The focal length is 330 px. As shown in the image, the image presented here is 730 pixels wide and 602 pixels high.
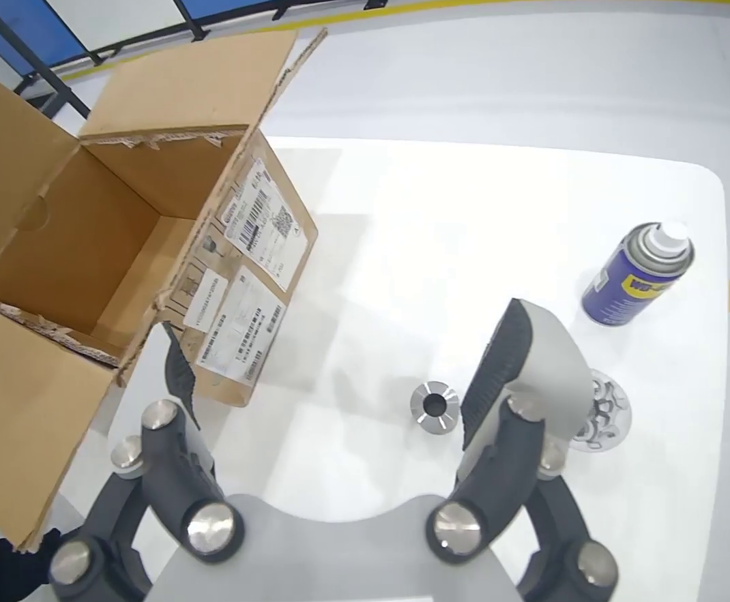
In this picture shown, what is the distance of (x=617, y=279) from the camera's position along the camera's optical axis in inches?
9.57

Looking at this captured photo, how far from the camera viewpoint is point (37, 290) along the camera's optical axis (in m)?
0.380

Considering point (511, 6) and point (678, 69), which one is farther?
point (511, 6)

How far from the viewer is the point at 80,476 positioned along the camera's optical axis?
359mm

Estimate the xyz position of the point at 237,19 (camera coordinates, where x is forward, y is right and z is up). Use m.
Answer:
(2.237, -0.958, 2.105)

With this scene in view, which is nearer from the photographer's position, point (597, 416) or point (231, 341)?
point (597, 416)

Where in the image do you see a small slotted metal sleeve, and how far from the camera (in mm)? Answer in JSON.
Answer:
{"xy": [434, 407], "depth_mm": 292}

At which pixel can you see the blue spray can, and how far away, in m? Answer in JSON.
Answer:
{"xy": [640, 273], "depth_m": 0.224}

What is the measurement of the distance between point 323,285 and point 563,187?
29.2cm

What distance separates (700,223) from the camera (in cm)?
30.6

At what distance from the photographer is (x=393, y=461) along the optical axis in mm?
300

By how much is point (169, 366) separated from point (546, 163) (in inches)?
16.76

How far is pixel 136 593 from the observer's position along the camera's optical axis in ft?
0.202

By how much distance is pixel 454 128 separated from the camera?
133.0 cm

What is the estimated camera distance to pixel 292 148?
502mm

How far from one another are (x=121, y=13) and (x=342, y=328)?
354.7 cm

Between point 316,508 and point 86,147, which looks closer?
point 316,508

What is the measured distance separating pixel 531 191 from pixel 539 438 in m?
0.358

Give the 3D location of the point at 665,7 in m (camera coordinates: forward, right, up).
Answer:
(1.316, 1.380, 1.332)
